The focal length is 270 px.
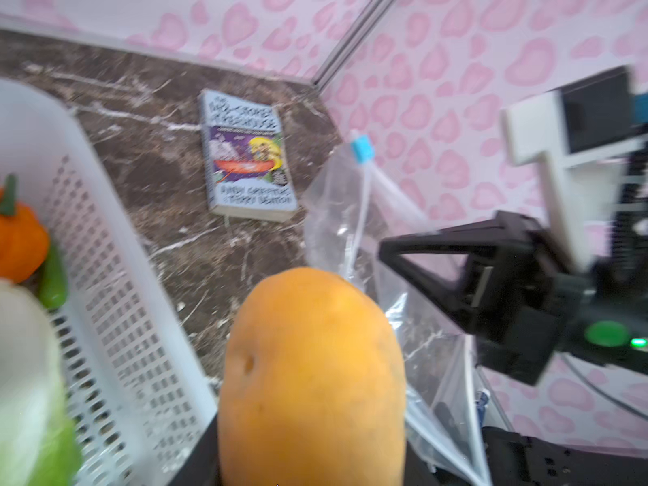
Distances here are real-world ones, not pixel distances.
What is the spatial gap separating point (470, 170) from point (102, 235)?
66.8 centimetres

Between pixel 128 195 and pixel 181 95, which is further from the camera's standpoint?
pixel 181 95

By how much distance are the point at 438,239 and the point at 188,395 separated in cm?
20.2

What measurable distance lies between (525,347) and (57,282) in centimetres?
34.0

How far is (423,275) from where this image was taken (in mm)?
207

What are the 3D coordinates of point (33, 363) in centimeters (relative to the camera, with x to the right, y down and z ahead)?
(-16.3, 6.3, 13.8)

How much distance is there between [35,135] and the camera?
187 millimetres

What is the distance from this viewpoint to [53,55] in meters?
0.297

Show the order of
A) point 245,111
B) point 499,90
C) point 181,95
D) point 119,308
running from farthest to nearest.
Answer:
1. point 499,90
2. point 245,111
3. point 181,95
4. point 119,308

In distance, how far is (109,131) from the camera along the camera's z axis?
0.310 metres

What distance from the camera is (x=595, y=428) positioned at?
625 millimetres

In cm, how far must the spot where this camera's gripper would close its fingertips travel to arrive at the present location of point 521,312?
13.0

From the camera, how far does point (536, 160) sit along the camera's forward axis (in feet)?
0.502

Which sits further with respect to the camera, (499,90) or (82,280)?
(499,90)

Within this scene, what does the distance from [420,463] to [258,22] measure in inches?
24.70

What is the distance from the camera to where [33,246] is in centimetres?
18.3

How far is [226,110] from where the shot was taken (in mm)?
424

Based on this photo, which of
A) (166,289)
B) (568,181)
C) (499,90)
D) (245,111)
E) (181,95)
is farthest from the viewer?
(499,90)

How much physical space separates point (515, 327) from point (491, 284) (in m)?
0.026

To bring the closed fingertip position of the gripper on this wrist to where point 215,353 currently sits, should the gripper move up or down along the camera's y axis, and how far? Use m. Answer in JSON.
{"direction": "down", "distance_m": 0.068}

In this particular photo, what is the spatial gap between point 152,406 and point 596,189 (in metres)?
0.323

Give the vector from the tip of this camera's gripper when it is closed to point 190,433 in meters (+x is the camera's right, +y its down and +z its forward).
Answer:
(-0.089, 0.080, 0.098)

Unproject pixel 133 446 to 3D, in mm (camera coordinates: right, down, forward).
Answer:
(-165, 164, 221)

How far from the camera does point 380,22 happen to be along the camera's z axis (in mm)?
640

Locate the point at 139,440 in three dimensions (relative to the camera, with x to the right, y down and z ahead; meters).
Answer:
(-0.159, 0.159, 0.221)

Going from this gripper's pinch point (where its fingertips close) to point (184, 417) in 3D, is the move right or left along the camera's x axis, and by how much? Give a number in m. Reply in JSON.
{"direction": "left", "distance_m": 0.094}

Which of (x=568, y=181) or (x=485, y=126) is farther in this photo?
(x=485, y=126)
